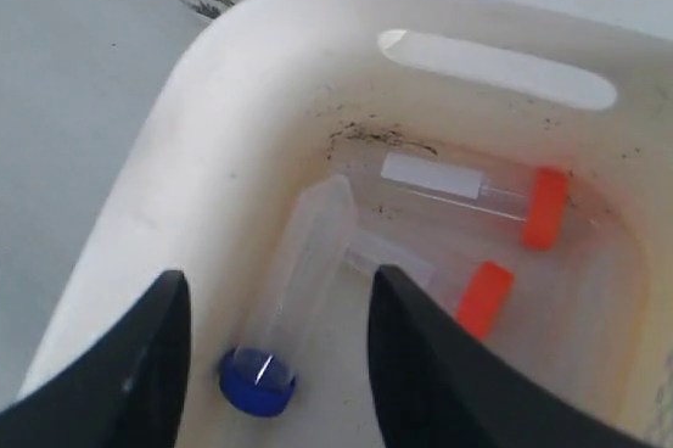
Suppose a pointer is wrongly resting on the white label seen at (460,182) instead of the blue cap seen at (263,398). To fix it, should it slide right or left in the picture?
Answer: left
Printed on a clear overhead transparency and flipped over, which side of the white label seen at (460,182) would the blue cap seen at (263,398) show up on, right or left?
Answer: right
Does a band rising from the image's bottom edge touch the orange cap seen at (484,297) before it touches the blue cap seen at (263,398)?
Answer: no
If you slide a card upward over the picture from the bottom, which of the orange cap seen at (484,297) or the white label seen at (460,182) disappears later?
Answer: the white label
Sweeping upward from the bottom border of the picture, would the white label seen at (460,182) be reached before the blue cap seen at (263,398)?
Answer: no
